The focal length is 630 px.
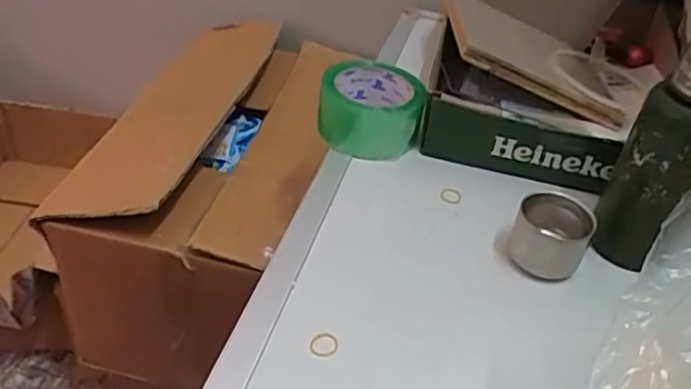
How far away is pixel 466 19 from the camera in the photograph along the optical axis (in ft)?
2.467

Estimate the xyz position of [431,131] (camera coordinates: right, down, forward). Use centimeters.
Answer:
(8.5, -6.2, 62.1)

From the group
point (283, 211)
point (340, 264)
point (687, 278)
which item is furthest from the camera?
point (283, 211)

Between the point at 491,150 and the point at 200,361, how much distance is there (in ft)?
1.558

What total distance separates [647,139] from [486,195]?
157mm

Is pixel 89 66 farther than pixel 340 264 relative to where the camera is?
Yes

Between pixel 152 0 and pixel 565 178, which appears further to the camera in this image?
pixel 152 0

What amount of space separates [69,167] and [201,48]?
0.404 meters

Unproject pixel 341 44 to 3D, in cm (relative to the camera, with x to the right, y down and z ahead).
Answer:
(-0.6, -21.4, 90.4)

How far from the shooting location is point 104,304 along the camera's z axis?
81.6 centimetres

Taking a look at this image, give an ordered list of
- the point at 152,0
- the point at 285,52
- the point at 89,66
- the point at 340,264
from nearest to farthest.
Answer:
1. the point at 340,264
2. the point at 285,52
3. the point at 152,0
4. the point at 89,66

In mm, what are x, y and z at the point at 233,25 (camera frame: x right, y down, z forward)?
(-178, -268, 1002)

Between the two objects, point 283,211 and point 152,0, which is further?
point 152,0

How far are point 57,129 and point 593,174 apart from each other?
1.048 metres

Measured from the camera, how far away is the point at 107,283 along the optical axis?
2.637ft

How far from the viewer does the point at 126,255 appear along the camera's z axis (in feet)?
2.567

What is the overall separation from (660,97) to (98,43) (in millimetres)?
1088

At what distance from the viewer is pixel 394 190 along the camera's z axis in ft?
2.039

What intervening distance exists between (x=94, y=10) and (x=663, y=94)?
1081 millimetres

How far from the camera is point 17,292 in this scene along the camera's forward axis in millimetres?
960

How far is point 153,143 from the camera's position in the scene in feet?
4.089

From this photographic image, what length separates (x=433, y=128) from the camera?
0.618 metres

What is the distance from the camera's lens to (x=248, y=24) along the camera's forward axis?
98.1cm
